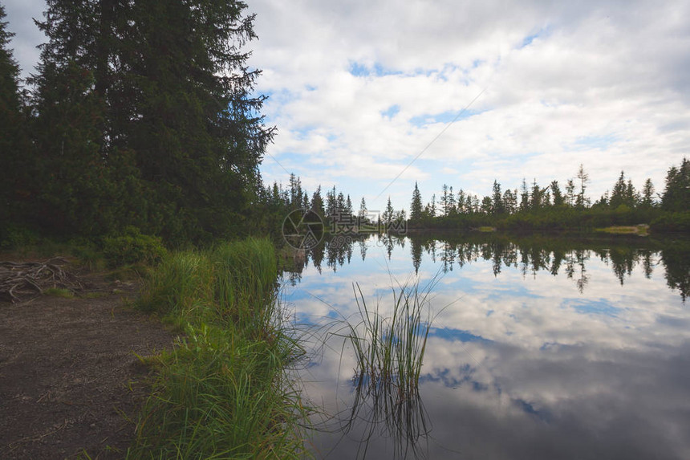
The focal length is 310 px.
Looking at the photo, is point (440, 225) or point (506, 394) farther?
point (440, 225)

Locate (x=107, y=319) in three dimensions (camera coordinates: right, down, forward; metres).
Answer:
(-3.32, 1.25, 4.28)

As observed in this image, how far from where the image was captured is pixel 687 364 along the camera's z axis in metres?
4.34

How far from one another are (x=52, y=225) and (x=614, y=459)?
1126 centimetres

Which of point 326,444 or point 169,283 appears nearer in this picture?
point 326,444

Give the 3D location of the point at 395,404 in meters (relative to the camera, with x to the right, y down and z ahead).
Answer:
(0.56, 1.92, 3.39)

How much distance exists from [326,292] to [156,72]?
8.88 m

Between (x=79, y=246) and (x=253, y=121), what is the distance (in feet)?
28.1

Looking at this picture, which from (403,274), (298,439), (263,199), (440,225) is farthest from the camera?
(440,225)

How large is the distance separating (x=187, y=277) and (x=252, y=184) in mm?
7793

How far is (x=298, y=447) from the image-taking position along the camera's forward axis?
7.52 ft

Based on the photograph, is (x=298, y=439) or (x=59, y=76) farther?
(x=59, y=76)

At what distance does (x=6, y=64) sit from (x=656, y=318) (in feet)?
90.3

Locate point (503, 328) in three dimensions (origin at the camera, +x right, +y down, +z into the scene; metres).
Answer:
(3.07, 1.91, 5.95)

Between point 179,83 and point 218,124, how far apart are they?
251 cm

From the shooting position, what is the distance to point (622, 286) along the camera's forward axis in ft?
30.5

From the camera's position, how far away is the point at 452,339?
17.8 ft

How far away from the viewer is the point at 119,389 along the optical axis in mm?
2523

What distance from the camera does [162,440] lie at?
1893mm

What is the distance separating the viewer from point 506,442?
113 inches

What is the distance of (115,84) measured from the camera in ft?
31.6

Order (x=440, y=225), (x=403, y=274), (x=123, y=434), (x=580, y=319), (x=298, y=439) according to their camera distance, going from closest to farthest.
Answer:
1. (x=123, y=434)
2. (x=298, y=439)
3. (x=580, y=319)
4. (x=403, y=274)
5. (x=440, y=225)

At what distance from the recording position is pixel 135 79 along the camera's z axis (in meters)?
9.20
